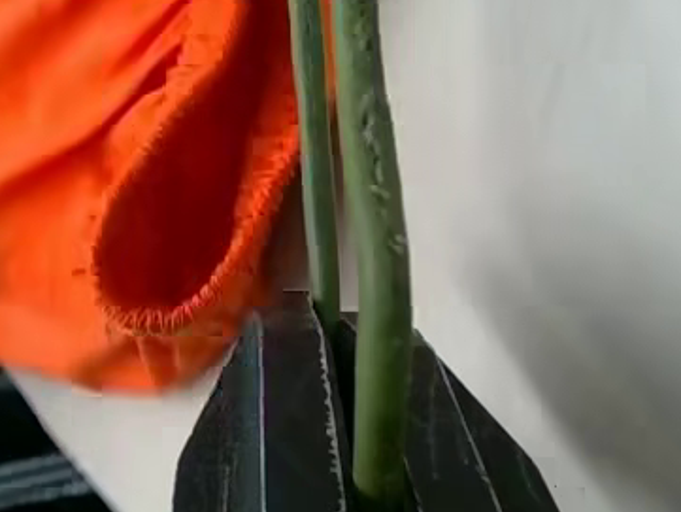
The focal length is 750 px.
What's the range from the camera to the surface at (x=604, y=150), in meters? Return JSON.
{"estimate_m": 0.110}
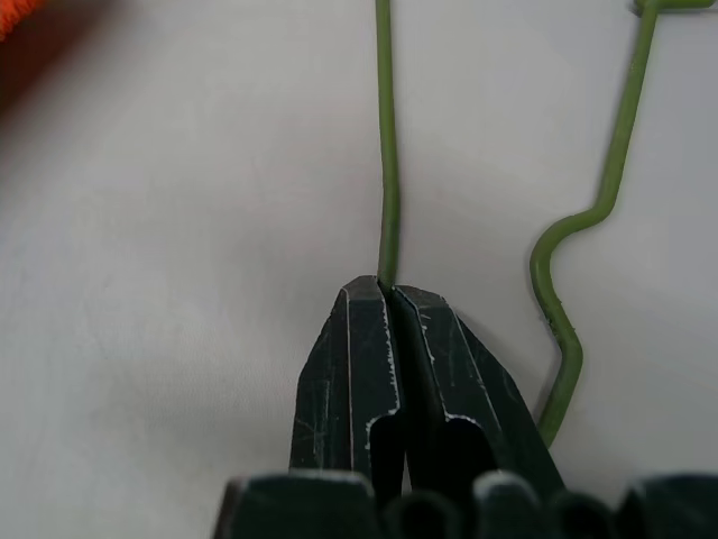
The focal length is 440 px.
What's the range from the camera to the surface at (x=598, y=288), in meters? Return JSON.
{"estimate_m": 0.102}
